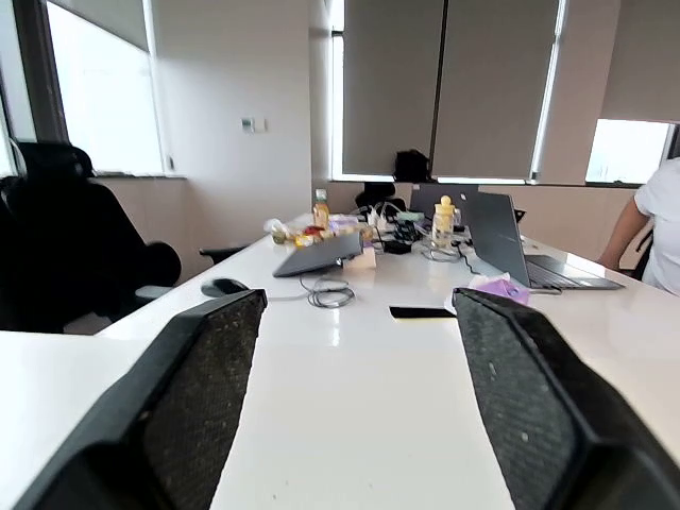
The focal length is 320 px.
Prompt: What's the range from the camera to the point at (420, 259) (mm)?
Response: approx. 1007mm

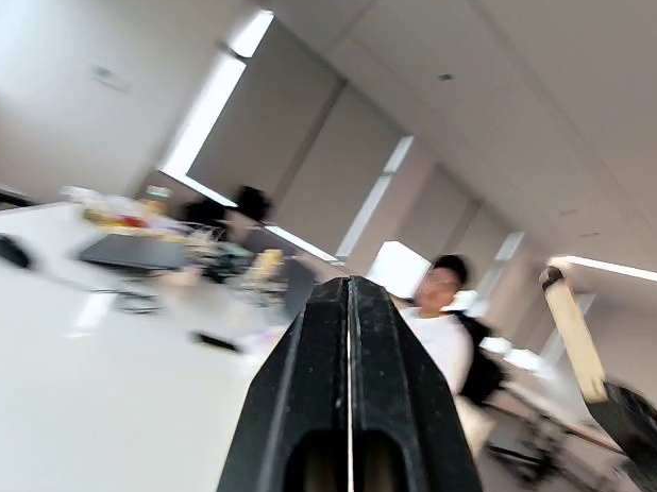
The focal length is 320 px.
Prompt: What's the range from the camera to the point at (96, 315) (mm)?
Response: approx. 560mm

